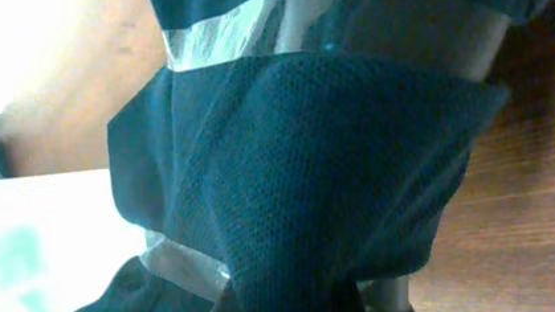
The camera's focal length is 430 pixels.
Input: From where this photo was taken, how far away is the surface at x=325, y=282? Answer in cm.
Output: 7.9 centimetres.
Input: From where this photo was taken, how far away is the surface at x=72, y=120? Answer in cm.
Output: 41.8 centimetres.
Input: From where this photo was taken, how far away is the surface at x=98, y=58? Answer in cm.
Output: 34.6 centimetres.
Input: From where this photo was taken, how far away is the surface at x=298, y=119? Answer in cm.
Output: 7.6 centimetres.
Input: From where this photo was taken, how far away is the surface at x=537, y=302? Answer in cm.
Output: 13.3 centimetres.
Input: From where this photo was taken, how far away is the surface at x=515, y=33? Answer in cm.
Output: 12.3 centimetres.
